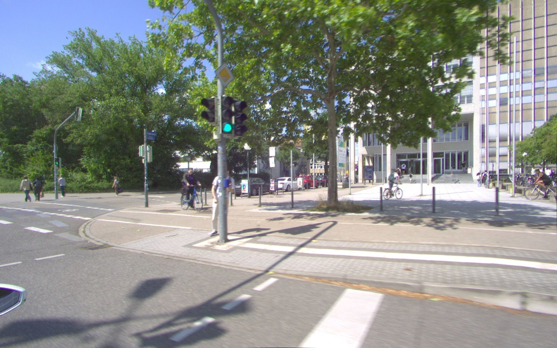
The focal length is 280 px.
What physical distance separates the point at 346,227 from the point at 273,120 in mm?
8525

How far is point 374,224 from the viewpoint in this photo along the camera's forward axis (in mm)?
7470

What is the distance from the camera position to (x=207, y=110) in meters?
6.20

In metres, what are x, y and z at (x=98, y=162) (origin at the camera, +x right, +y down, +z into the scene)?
(-18.90, -1.70, 29.82)

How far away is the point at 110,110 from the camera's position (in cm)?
2559

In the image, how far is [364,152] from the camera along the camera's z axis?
162ft

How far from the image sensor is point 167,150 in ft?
125

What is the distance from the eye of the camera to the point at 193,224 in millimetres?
8969

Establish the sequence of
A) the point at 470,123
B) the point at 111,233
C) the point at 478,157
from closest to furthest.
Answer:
1. the point at 111,233
2. the point at 478,157
3. the point at 470,123

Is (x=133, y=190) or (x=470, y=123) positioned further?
(x=470, y=123)

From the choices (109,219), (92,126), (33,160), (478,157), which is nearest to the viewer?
(109,219)

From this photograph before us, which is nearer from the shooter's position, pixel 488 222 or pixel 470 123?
pixel 488 222

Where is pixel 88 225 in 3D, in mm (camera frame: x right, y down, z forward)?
(-6330, 1472, 9481)

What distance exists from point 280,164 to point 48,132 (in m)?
47.6

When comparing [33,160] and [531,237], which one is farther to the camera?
[33,160]

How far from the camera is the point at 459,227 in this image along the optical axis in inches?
261

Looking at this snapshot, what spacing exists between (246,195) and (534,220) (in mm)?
18736

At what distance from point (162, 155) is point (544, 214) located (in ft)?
102

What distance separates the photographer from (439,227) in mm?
6664

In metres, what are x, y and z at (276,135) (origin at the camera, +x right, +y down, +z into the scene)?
(-0.11, -2.14, 14.62)

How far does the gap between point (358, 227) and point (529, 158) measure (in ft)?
96.4

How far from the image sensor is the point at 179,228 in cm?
846

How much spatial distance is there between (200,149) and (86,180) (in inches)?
499
